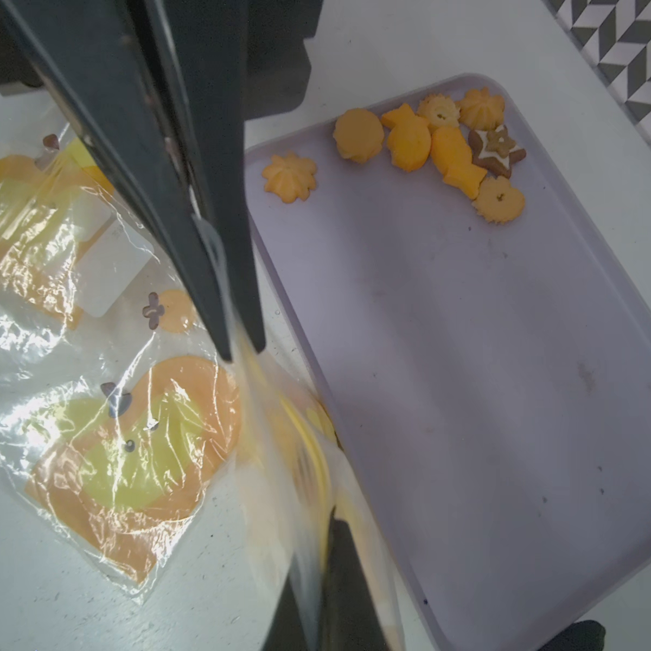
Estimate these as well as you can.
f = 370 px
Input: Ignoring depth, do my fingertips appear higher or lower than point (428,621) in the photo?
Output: Higher
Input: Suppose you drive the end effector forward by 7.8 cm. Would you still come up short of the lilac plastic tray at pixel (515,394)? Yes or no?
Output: Yes
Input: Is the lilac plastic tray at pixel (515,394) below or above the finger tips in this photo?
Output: Above
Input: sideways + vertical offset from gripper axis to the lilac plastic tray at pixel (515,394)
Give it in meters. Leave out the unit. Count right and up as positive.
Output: 0.178, -0.080
